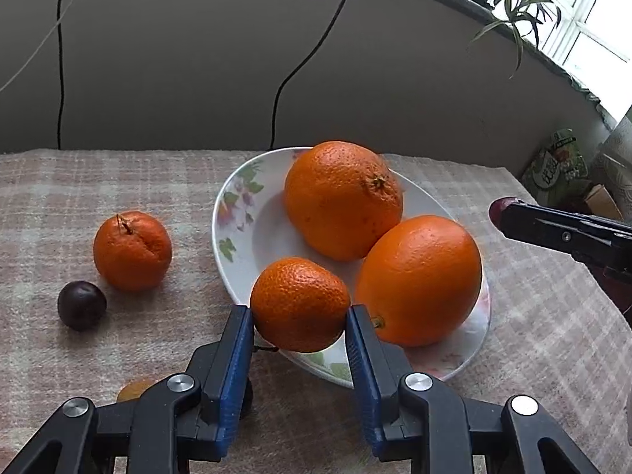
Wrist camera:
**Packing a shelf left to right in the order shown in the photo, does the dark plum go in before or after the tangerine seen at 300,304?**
Before.

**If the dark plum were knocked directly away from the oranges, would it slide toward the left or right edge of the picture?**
Left.

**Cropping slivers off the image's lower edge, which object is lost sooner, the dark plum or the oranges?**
The dark plum.

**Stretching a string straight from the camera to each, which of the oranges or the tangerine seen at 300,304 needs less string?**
The tangerine.

